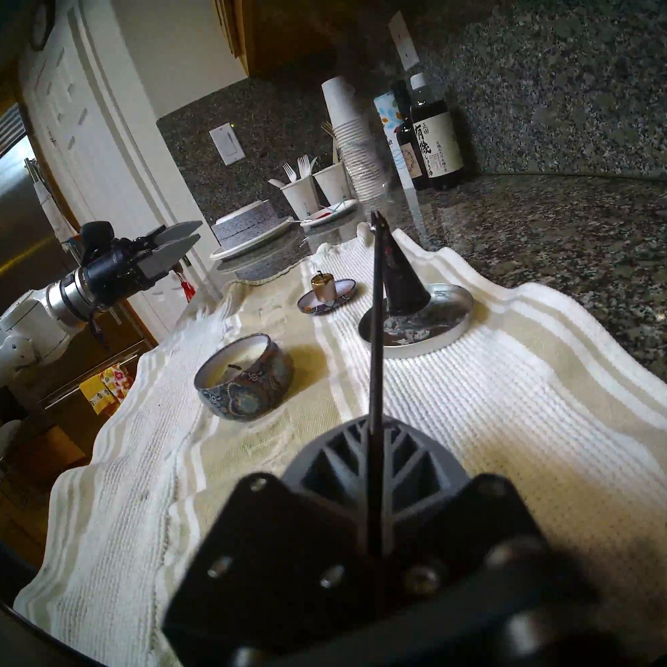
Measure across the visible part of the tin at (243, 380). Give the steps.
Physical span ≈ 5.9 cm
Edges: (212, 412), (279, 346)
Span in pixels = √((279 − 212)² + (412 − 346)²) = 94 px
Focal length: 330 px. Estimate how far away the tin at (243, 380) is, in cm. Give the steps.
Depth = focal length × physical span ÷ span in pixels = 330 × 5.9 ÷ 94 = 20.7 cm
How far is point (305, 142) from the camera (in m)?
0.995
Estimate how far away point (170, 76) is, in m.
0.818
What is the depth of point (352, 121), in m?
0.745
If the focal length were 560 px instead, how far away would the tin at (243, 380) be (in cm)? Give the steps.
Depth = focal length × physical span ÷ span in pixels = 560 × 5.9 ÷ 94 = 35.1 cm
